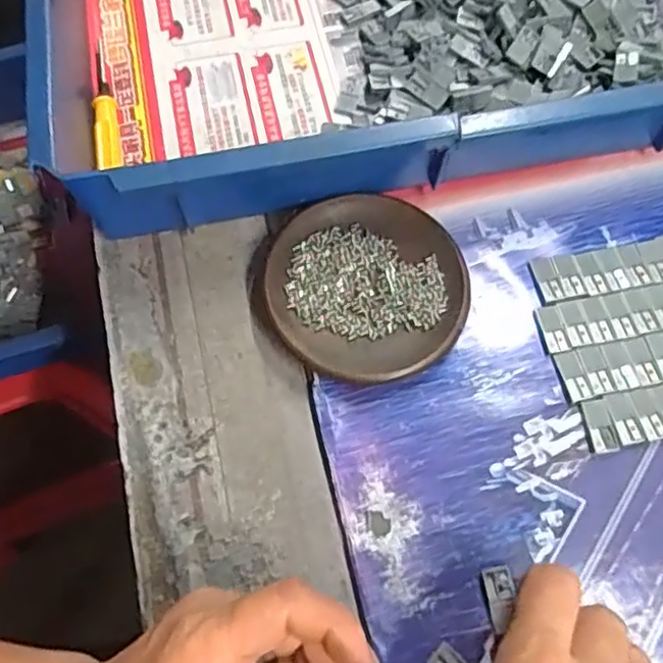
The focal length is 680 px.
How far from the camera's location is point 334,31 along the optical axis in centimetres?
46.0

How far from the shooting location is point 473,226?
1.354 ft

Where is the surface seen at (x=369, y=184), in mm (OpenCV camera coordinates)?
(23, -88, 397)

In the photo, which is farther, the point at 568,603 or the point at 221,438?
the point at 221,438

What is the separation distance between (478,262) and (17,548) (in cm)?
74.9

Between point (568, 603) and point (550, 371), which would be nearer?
point (568, 603)

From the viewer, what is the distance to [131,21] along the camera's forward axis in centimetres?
46.2

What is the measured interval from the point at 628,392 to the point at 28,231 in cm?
49.5

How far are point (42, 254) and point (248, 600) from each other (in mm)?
421

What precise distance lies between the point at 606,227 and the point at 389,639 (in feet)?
0.868

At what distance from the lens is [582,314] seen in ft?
1.271

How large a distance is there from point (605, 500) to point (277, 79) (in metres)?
0.323

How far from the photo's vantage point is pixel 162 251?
1.328ft

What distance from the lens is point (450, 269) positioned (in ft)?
1.274

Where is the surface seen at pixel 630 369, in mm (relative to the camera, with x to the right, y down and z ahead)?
(165, 20, 376)

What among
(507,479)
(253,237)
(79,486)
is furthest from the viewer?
(79,486)

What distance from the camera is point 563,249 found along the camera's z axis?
0.405 metres

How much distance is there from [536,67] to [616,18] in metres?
0.063

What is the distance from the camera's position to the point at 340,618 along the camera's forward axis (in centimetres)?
26.5

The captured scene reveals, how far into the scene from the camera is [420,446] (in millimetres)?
362

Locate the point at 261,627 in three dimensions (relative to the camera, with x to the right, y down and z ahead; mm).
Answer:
(-26, 109, 261)

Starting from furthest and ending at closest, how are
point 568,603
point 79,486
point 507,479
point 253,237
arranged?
point 79,486
point 253,237
point 507,479
point 568,603
